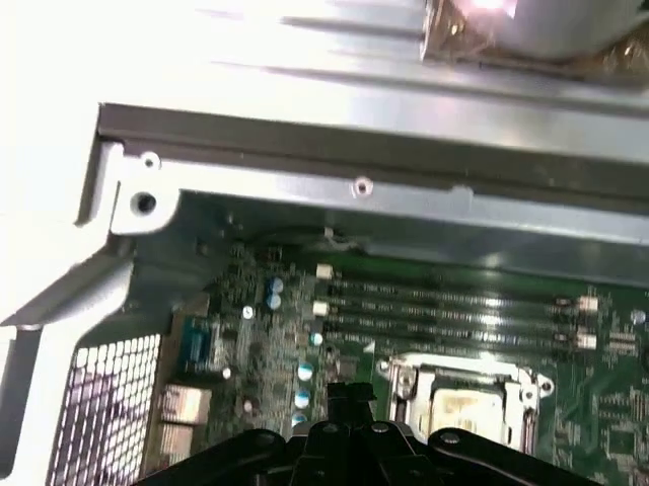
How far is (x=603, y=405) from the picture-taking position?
0.229 m

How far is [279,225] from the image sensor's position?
184 millimetres

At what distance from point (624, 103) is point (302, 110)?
224mm

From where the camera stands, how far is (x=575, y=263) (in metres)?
0.197

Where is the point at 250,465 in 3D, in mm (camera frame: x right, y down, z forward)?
(-17, 53, 97)

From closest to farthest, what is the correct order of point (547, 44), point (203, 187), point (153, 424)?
1. point (203, 187)
2. point (153, 424)
3. point (547, 44)

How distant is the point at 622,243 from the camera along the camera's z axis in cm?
9.3

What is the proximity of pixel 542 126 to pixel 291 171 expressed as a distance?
25.0 centimetres

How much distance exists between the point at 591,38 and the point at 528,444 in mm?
252

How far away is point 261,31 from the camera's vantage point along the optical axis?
11.14 inches

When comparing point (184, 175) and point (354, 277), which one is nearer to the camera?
point (184, 175)

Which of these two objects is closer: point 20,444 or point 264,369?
point 20,444

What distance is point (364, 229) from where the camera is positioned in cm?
19.6

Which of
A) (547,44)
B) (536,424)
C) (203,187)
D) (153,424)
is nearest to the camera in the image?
(203,187)

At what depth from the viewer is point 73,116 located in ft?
0.310

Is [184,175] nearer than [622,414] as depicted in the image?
Yes

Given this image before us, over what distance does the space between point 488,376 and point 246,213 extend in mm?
165

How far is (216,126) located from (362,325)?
0.165 meters

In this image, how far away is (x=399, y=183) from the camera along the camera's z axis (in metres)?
0.093

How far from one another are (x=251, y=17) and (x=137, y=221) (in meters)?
0.247

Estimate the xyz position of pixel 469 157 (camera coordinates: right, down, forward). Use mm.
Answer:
(34, -21, 93)

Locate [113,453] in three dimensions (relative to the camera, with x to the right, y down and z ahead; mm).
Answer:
(-85, 84, 162)

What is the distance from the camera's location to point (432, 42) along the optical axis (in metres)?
0.274
